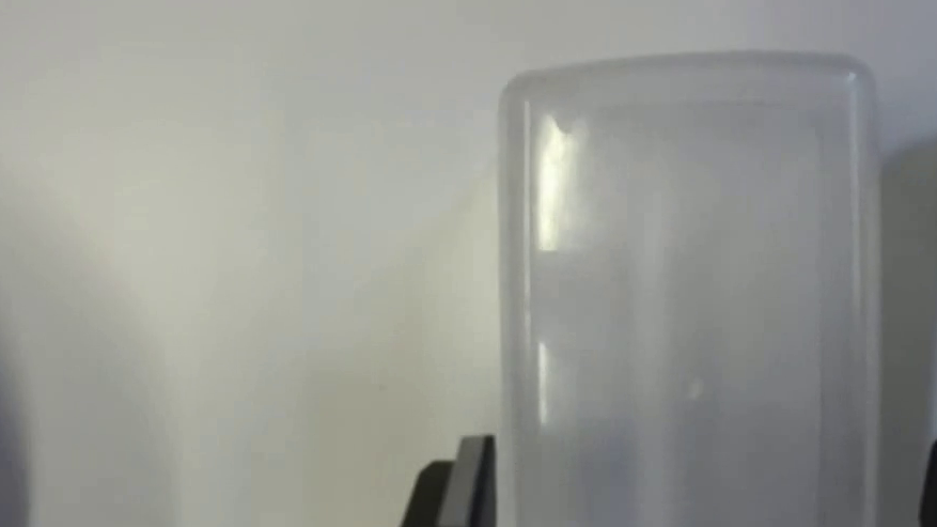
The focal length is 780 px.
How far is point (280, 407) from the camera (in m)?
0.246
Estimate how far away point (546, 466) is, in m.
0.236
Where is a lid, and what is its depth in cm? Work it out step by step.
Location: (689, 159)
Endpoints: (504, 350), (876, 350)
Size in the image = 876 - 504 = 372 px
Physical size ~ 10.8 cm
Distance = focal length * physical size / size in the image = 780 * 10.8 / 372 = 22.6 cm
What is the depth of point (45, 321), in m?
0.251
